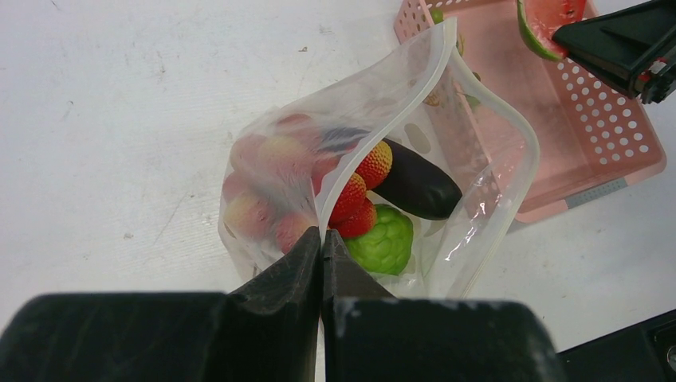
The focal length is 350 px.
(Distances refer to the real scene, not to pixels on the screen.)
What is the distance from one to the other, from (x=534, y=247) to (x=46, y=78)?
22.70 inches

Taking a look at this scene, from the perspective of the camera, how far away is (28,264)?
1.055 ft

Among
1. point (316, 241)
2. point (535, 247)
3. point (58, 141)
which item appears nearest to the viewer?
point (316, 241)

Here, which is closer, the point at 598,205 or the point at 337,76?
the point at 337,76

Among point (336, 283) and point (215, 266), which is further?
point (215, 266)

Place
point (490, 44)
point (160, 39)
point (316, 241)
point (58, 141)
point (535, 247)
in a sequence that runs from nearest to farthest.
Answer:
1. point (316, 241)
2. point (58, 141)
3. point (160, 39)
4. point (535, 247)
5. point (490, 44)

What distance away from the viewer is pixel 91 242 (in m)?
0.33

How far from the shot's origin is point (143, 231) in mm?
345

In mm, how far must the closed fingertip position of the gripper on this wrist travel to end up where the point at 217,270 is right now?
239

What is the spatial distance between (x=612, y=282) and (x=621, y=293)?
0.02 m

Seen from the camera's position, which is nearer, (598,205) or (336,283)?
(336,283)

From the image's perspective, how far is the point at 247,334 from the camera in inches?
1.73

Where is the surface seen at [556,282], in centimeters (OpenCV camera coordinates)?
(26.6, 10.5, 41.2)

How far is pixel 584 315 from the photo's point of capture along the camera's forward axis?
411 mm

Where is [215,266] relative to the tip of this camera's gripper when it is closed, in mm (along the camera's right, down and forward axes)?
(-117, 55, 201)

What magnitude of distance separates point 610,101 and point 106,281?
0.57 m

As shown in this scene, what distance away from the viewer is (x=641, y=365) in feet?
1.34

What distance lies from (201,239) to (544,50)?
0.39m

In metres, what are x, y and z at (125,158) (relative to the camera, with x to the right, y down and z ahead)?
(-0.218, -0.038, 0.354)

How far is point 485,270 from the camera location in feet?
1.31

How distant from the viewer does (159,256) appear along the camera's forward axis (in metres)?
0.34

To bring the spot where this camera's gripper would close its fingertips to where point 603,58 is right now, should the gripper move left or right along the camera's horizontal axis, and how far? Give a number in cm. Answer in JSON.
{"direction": "right", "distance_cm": 23.6}

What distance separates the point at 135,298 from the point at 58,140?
0.41 metres

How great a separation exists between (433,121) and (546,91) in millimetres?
193

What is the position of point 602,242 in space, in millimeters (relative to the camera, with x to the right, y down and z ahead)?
(339, 60, 433)

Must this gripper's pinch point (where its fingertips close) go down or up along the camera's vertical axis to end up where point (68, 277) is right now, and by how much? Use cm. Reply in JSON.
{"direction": "down", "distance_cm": 6.2}

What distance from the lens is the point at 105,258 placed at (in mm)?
334
